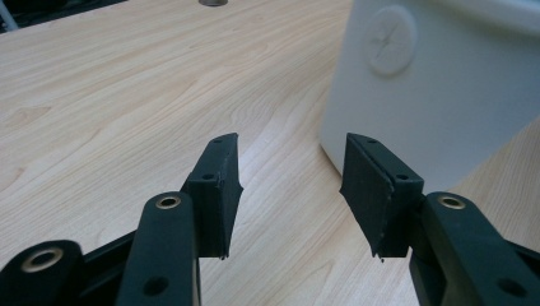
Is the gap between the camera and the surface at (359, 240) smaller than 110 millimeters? no
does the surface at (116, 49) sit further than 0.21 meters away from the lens yes
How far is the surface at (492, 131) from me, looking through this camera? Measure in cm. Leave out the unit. 14.8
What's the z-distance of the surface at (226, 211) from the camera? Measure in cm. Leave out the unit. 8.5
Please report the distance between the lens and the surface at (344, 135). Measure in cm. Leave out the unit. 22.3
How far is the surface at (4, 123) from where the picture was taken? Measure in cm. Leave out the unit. 25.4
